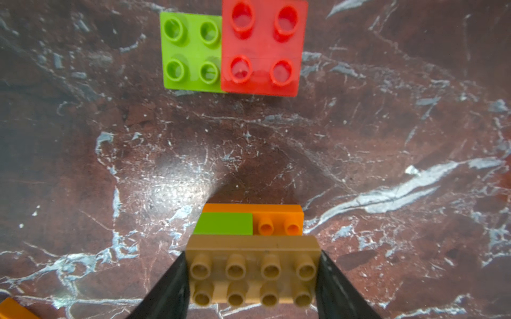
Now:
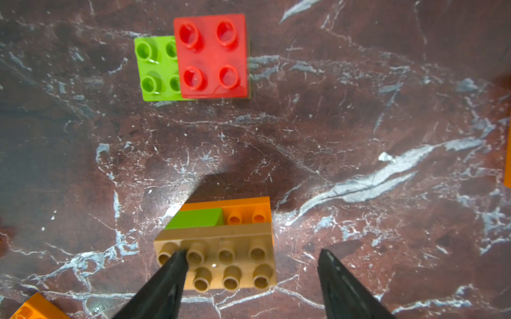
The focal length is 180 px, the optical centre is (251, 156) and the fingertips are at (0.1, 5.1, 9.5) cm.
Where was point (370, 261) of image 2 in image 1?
[381, 270]
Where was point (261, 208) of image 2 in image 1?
[295, 217]
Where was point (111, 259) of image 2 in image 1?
[105, 262]
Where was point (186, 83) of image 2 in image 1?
[231, 74]
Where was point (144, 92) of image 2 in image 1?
[168, 77]
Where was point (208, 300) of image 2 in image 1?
[211, 307]
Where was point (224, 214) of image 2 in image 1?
[254, 220]
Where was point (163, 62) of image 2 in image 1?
[193, 45]
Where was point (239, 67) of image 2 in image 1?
[294, 62]
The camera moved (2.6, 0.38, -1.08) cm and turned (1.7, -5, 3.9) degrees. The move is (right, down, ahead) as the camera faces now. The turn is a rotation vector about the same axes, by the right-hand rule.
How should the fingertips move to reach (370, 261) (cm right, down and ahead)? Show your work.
Match in image 1: (381, 270)
Lens distortion: small
Without the rotation = (381, 270) rotated by (-1.7, 5, -3.9) degrees = (418, 276)
Shift in x = 418 - 370 = 48 px
Pixels from centre = 418 - 251 = 167 px
Depth = (focal length × move right - pixels from centre × move ahead) / shift = (180 × 2.6 - 167 × (-1.08)) / 48 = (468 - (-180.36)) / 48 = 648.36 / 48 = 13.5 cm
Right of the camera ≈ 9.0 cm
Down from the camera ≈ 7.4 cm
From the fingertips = (right, down, depth) - fingertips = (9.0, 7.4, 13.5) - (0.1, 5.1, 9.5) = (8.9, 2.3, 4.0) cm
Between the fingers? no
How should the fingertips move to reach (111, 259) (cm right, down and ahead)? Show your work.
Match in image 1: (105, 262)
Lens distortion: small
Without the rotation = (105, 262) rotated by (-1.7, 5, -3.9) degrees = (134, 271)
Shift in x = 134 - 111 = 23 px
Pixels from centre = 134 - 251 = -117 px
Depth = (focal length × move right - pixels from centre × move ahead) / shift = (180 × 2.6 - (-117) × (-1.08)) / 23 = (468 - 126.36) / 23 = 341.64 / 23 = 14.9 cm
Right of the camera ≈ -11.6 cm
Down from the camera ≈ 8.0 cm
From the fingertips = (right, down, depth) - fingertips = (-11.6, 8.0, 14.9) - (0.1, 5.1, 9.5) = (-11.7, 2.9, 5.4) cm
Between the fingers? no
